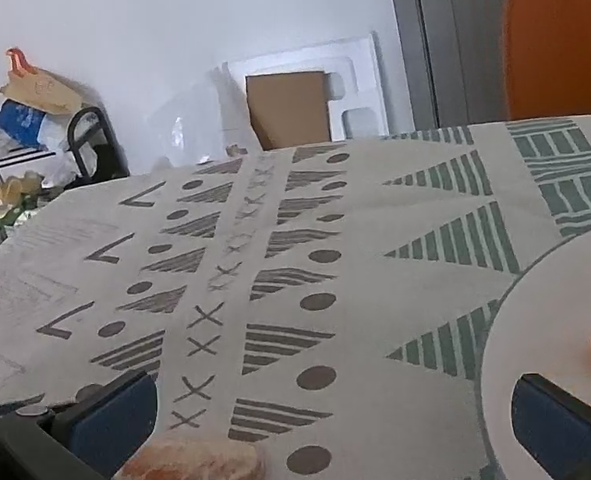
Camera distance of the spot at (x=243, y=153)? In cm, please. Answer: 165.4 centimetres
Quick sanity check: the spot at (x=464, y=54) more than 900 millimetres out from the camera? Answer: yep
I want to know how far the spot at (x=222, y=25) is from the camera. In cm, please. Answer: 166.5 centimetres
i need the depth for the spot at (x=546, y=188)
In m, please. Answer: 0.354 metres
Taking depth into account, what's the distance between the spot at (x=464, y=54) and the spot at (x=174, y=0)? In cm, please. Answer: 88.1 centimetres
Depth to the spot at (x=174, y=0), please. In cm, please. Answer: 164.9 centimetres
